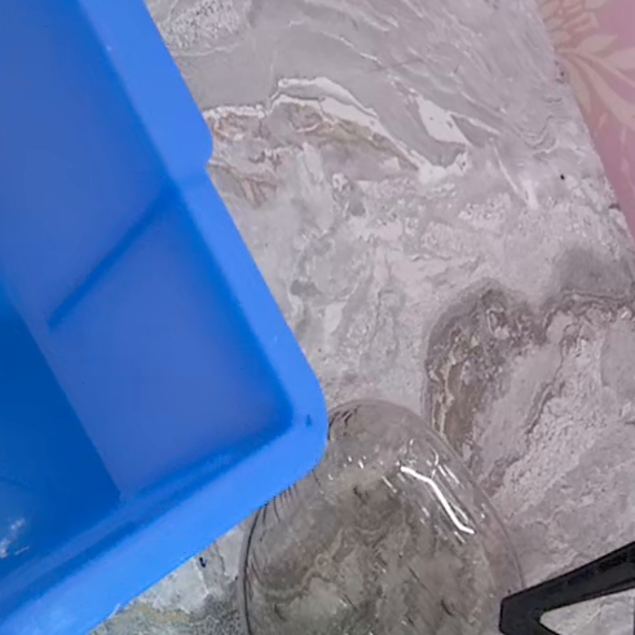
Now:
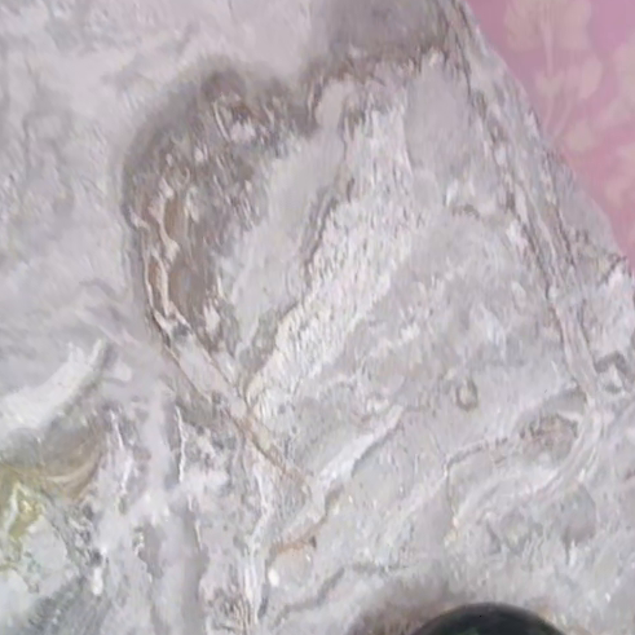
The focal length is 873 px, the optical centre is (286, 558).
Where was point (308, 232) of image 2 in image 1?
[532, 411]
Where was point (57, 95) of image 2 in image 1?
[399, 281]
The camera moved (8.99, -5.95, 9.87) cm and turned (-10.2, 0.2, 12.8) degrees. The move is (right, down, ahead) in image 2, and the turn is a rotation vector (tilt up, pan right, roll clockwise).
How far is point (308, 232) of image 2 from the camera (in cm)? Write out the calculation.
Match in image 1: (532, 411)
Lens distortion: small, but non-square pixels can throw off triangulation
Depth ≈ 33.1 cm
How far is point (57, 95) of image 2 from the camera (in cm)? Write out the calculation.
Match in image 1: (399, 281)
Lens distortion: small, but non-square pixels can throw off triangulation
Depth ≈ 28.2 cm
